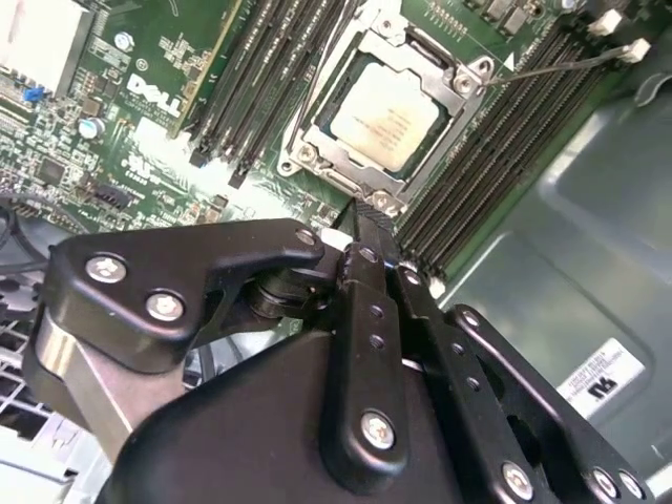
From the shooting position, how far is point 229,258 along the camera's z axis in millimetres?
91

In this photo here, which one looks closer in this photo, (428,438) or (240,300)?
(428,438)

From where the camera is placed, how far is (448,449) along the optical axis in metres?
0.075

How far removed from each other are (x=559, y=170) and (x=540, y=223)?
0.034 metres

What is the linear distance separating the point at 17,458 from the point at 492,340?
22.1 cm

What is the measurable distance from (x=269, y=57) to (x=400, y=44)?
62mm

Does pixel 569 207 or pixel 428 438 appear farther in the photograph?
pixel 569 207

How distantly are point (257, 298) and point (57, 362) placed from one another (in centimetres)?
4.8

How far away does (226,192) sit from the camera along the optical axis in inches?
8.85

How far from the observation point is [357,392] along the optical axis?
6.9cm

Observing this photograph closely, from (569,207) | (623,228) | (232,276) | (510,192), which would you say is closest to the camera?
(232,276)

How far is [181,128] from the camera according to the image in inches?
8.10

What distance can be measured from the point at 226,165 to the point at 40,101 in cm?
9.3

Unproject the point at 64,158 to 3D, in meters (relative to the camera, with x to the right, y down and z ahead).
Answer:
(-0.139, -0.047, 0.213)

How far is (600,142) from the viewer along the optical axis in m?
0.209

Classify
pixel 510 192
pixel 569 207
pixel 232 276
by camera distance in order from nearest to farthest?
pixel 232 276, pixel 569 207, pixel 510 192

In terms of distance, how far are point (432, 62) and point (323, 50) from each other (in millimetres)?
51

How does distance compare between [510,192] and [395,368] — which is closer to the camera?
[395,368]

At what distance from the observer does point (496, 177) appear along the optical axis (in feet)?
0.740

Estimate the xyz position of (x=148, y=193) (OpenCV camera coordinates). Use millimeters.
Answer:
(-100, -30, 223)

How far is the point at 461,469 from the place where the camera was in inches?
2.75

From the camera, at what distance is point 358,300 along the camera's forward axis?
3.77 inches

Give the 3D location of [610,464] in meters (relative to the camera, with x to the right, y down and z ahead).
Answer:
(0.059, 0.046, 0.087)
